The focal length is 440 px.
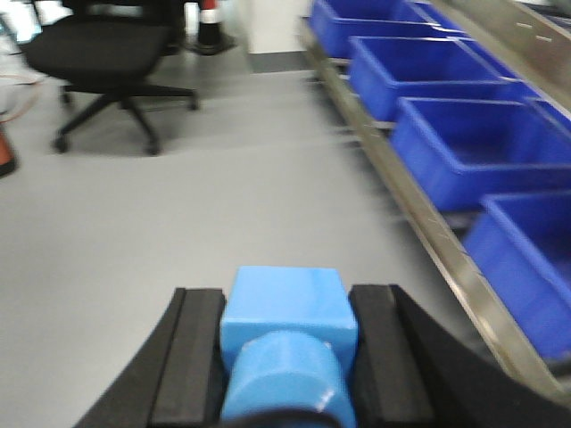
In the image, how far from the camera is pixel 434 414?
0.084m

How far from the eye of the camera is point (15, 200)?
1.661m

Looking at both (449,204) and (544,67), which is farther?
(449,204)

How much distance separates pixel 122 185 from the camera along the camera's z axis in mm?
1741

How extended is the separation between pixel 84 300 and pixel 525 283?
3.900ft

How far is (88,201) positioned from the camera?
167.1 centimetres

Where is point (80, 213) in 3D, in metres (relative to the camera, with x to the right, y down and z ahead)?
(-0.725, 0.053, 1.623)

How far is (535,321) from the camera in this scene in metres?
0.927

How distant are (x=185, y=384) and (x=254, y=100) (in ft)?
7.341

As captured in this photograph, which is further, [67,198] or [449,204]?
[67,198]

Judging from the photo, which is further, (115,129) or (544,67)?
(115,129)

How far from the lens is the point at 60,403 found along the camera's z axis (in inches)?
44.64

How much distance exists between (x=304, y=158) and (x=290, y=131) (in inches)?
8.13

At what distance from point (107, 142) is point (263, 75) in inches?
36.72

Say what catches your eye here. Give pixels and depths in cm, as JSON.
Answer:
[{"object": "bright blue block", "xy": [285, 308], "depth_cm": 10.4}]

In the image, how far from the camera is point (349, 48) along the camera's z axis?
73.49 inches

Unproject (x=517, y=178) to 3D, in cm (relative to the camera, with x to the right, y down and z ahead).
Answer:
(62.7, -5.4, 119.4)

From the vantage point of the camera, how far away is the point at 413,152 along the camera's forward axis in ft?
4.223
